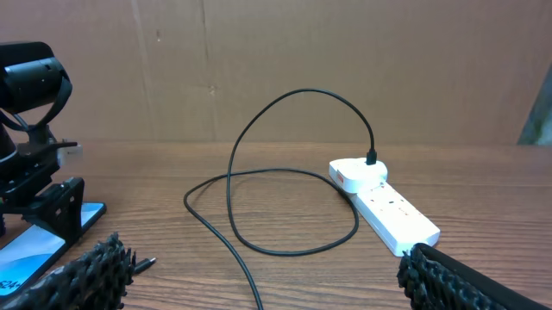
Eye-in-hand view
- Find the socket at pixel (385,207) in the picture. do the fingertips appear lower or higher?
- The fingertips are lower in the picture.
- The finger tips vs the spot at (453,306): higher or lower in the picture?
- In the picture, the finger tips appear higher than the spot at (453,306).
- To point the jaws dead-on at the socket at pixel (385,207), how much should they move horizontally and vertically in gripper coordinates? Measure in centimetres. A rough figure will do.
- Move the gripper 14 centimetres right and 14 centimetres down.
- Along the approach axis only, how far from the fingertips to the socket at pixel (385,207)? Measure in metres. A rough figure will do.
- The socket at pixel (385,207): 0.23 metres.
